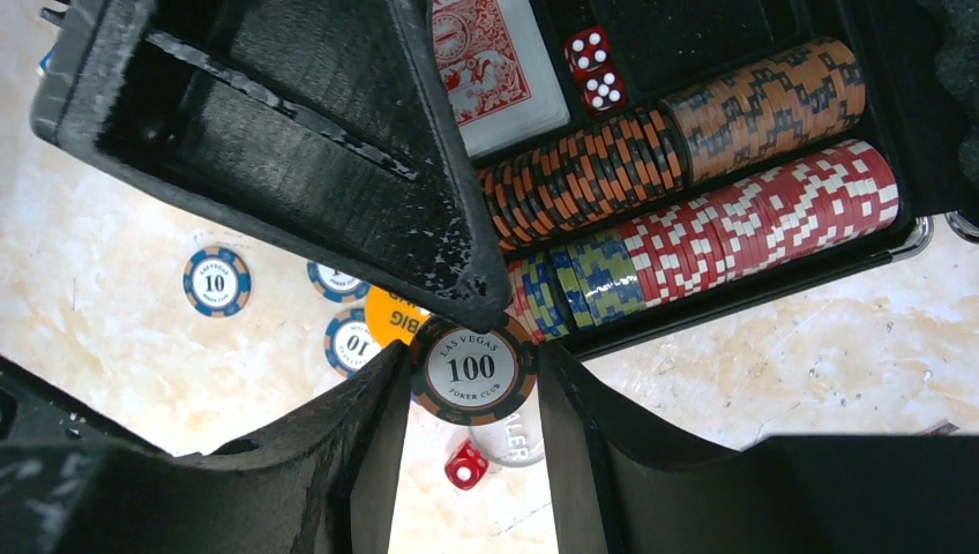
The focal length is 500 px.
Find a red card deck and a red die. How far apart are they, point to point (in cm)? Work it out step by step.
Red card deck: pixel (492, 64), depth ≈ 21.9 cm
Red die: pixel (466, 463), depth ≈ 25.6 cm
Difference across the image ≈ 18.9 cm
Depth difference = 25.6 - 21.9 = 3.7 cm
Total distance = sqrt(difference across the image^2 + depth difference^2) = sqrt(18.9^2 + 3.7^2) = 19.3 cm
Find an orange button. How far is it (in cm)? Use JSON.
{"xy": [393, 314], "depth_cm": 26.1}
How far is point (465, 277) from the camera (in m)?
0.105
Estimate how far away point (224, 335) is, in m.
0.283
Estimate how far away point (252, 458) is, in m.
0.064
